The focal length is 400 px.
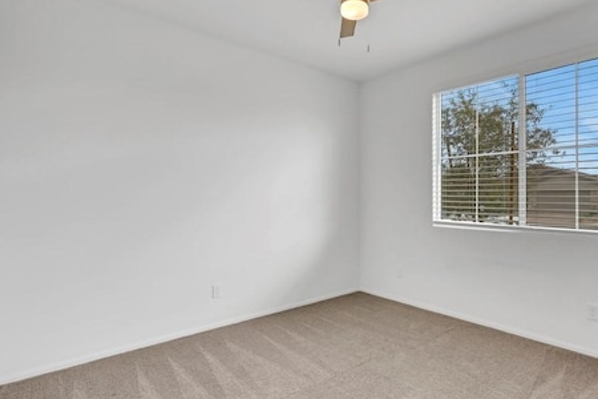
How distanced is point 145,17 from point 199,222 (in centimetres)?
176

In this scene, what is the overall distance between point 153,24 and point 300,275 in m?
2.81

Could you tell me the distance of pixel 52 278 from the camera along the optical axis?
2.98 m

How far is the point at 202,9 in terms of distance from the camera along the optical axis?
319 cm

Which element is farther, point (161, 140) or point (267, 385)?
point (161, 140)

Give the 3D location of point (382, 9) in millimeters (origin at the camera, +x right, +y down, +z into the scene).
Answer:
(659, -1493, 3014)

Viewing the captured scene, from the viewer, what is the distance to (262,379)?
276cm

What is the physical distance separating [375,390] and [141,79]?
2.92 metres

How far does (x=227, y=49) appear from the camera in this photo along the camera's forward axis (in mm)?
3792

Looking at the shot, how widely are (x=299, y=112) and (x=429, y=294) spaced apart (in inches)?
95.1

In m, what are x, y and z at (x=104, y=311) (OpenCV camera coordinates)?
(-1.46, 0.85, 3.21)

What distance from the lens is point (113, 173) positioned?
3217 mm

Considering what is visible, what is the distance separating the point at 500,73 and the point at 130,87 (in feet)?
10.4

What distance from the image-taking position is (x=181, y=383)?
2.75m

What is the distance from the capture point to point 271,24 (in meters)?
3.37

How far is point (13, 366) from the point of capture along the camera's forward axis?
2865 mm

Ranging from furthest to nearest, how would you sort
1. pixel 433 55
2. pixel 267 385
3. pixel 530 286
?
pixel 433 55, pixel 530 286, pixel 267 385

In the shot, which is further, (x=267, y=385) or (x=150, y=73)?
(x=150, y=73)

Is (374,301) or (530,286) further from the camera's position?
(374,301)

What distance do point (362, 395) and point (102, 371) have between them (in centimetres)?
181

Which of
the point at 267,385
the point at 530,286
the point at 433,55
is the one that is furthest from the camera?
the point at 433,55

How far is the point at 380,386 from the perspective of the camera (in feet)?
8.47

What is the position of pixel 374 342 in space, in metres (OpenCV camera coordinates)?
(0.64, 1.20, 3.32)
